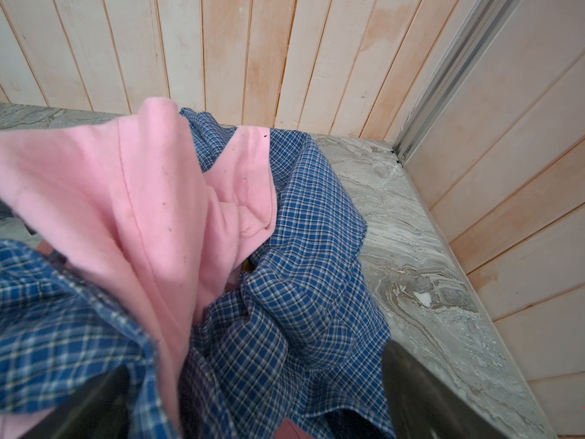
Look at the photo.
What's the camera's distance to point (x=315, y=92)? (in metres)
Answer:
0.460 m
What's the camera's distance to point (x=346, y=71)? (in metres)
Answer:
0.443 m
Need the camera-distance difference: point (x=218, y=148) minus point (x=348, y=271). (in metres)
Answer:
0.043 m
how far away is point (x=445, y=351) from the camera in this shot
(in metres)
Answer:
0.296 m
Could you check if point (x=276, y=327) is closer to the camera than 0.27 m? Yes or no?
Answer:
yes
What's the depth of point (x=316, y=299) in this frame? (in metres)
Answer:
0.152 m
